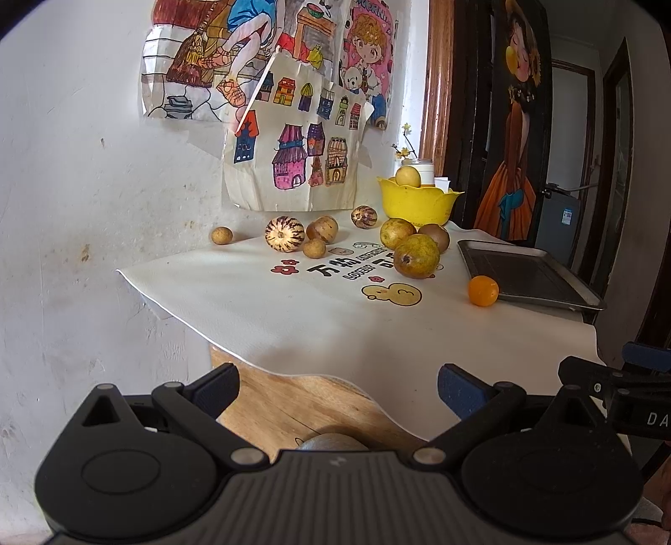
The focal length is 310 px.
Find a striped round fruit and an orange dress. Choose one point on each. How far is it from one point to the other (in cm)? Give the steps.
Striped round fruit: at (285, 233), depth ~ 39.5 cm
Orange dress: at (508, 201), depth ~ 116.3 cm
Difference in the image plane ~ 86.4 cm
Depth difference = 116.3 - 39.5 = 76.8 cm
Straight-line distance = sqrt(difference in the image plane**2 + depth difference**2) = sqrt(86.4**2 + 76.8**2) = 115.6 cm
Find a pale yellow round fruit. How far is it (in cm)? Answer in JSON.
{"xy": [406, 175], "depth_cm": 63.2}
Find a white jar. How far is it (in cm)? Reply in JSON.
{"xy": [425, 165], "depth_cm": 66.3}
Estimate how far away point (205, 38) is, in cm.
26.8
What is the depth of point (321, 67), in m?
0.460
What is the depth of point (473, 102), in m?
0.843
